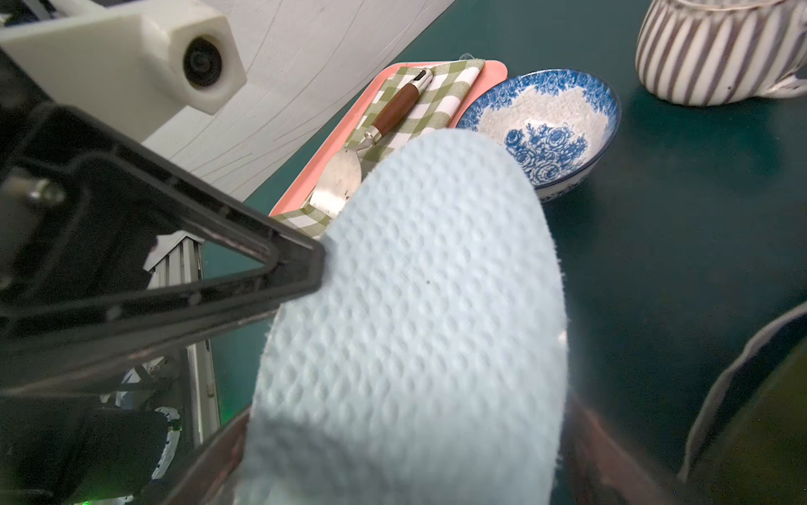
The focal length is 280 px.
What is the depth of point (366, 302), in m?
0.08
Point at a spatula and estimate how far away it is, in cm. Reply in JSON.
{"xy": [340, 179], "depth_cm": 34.5}
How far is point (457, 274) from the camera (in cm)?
8.0
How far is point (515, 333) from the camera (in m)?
0.07
